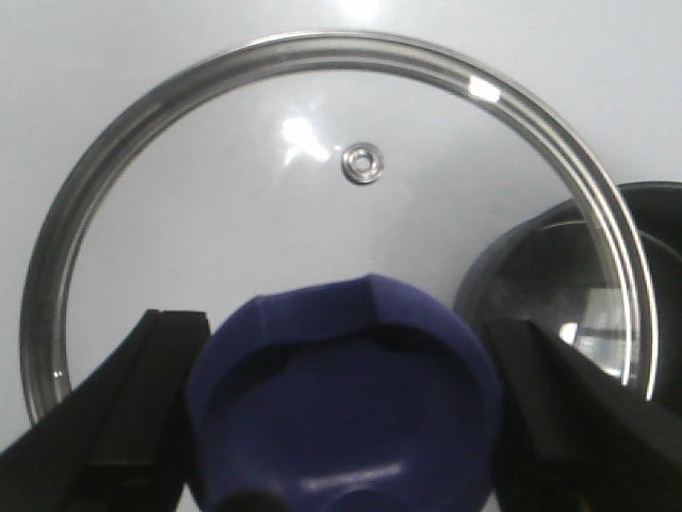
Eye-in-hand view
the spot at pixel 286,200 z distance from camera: 0.327 meters
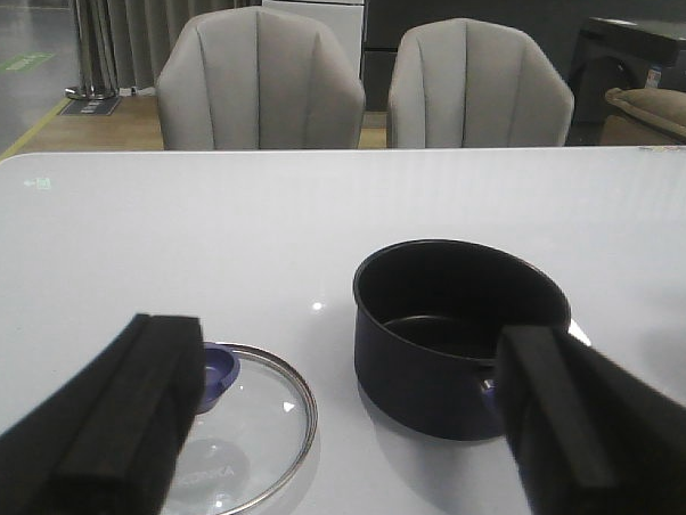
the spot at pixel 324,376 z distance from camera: 0.481 meters
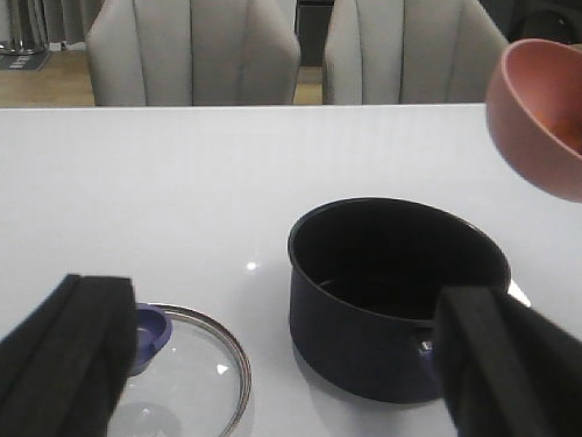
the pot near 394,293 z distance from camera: 0.534 meters
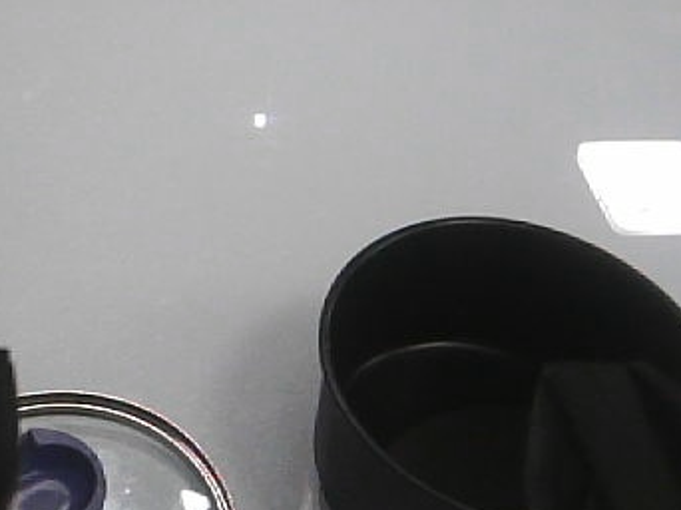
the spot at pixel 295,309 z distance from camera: 0.540 meters
